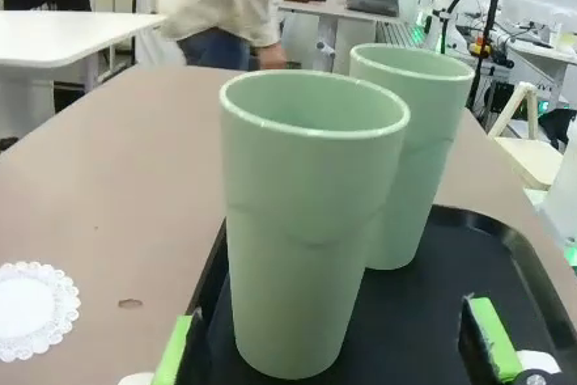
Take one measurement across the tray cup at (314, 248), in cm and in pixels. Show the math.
Physical span ≈ 17.0 cm
Endpoints: (314, 72), (314, 375)
Span in pixels = 375 - 72 = 303 px
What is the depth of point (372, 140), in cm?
18.5
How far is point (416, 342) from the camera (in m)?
0.292
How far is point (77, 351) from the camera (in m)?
0.238
